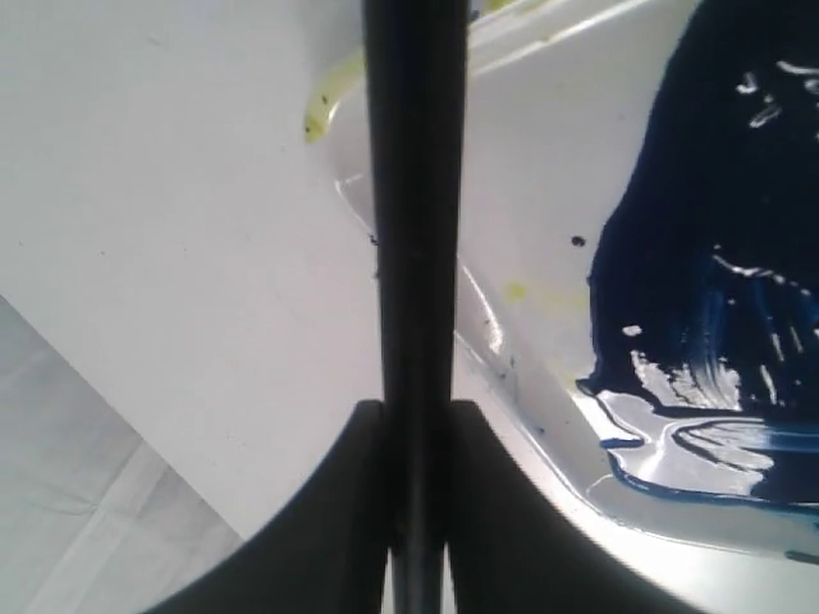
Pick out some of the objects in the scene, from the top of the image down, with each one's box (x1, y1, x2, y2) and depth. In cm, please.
dark blue paint: [578, 0, 819, 508]; 14.1 cm
white plastic paint tray: [306, 0, 819, 556]; 12.4 cm

